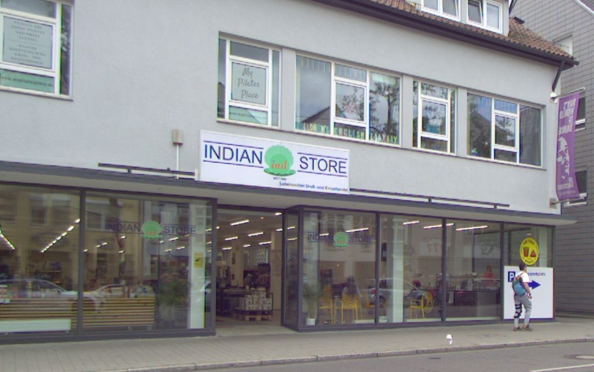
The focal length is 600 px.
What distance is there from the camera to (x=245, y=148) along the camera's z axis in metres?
13.1

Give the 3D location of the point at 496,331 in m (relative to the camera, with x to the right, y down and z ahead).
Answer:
(4.78, 3.31, 13.72)

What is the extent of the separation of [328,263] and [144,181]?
45.4 feet

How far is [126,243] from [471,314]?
471 inches

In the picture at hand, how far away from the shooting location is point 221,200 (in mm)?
14988

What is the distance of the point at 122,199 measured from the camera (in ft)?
54.2

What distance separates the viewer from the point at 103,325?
12.7m

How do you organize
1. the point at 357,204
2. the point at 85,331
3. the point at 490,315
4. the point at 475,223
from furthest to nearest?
the point at 475,223
the point at 490,315
the point at 357,204
the point at 85,331

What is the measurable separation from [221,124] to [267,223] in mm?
9110

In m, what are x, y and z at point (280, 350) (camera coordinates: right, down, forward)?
(-0.29, 2.82, 10.64)

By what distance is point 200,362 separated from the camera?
9.72 meters

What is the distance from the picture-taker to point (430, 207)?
51.9 feet

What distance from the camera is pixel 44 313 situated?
12.8m

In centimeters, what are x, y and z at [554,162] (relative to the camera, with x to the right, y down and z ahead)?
(787, -73, 1787)

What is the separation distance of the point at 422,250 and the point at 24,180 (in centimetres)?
1318

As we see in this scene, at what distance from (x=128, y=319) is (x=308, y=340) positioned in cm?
423

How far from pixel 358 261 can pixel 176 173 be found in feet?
36.2

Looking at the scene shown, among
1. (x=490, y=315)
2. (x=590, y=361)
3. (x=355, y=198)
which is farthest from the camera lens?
(x=490, y=315)

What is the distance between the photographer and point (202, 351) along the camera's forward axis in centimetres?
1042

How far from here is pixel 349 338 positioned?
12.3 m

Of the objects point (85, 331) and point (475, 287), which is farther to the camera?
point (475, 287)

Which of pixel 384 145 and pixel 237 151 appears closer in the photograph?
pixel 237 151

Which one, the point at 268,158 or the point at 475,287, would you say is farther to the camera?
the point at 475,287
